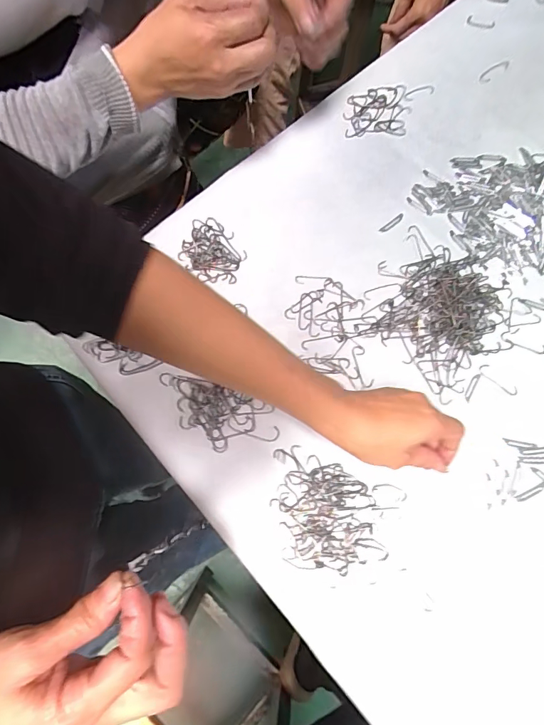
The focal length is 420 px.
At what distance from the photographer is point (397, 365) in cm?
42.7

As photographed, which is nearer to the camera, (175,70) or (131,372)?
(175,70)

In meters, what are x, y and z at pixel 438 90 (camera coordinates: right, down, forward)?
(0.202, -0.331, 0.509)

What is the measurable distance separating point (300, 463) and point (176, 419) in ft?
0.423

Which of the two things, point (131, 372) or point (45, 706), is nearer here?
point (45, 706)

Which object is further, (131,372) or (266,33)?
(131,372)

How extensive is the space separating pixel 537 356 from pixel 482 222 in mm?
155

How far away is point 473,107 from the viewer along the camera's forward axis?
503 mm

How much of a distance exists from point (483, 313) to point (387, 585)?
283 mm

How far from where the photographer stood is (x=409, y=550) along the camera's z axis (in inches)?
15.06

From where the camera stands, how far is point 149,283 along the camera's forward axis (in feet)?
0.850

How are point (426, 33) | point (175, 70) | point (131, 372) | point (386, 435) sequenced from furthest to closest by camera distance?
1. point (426, 33)
2. point (131, 372)
3. point (175, 70)
4. point (386, 435)

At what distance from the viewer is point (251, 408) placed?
41.7cm

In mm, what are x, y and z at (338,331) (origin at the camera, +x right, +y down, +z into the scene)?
(69, -32, 436)

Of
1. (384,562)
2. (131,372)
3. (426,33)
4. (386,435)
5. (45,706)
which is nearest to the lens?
(45,706)

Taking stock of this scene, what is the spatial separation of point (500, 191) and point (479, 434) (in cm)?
27.0

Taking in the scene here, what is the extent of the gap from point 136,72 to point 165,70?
0.027 meters

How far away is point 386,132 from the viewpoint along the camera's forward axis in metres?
0.497

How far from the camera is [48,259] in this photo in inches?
8.86

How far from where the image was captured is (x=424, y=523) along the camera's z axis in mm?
387

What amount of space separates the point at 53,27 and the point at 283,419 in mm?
428

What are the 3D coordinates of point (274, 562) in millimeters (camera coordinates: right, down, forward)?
(2, 181, 379)

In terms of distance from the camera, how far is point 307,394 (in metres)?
0.304
